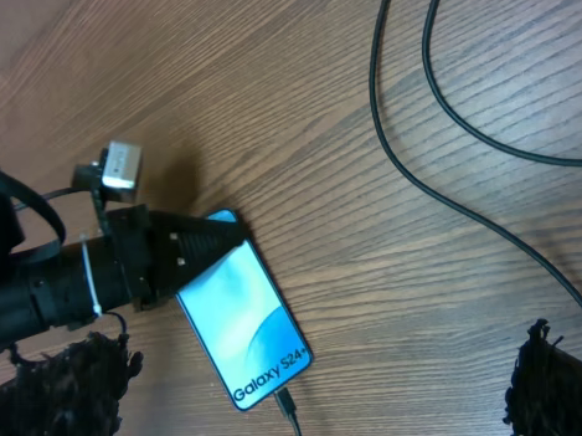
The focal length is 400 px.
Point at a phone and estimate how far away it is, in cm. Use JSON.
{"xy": [246, 329], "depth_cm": 35.5}
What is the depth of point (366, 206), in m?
0.323
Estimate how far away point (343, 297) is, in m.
0.339
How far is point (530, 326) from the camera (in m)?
0.276
